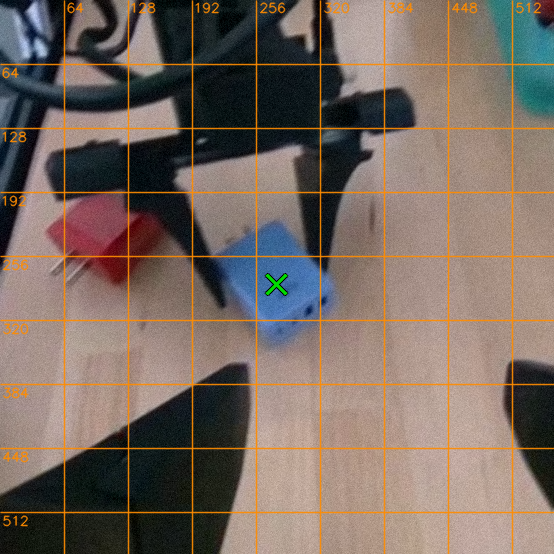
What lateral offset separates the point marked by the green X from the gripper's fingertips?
About 4 centimetres to the left, I think.

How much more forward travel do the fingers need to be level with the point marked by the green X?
18 centimetres ahead.

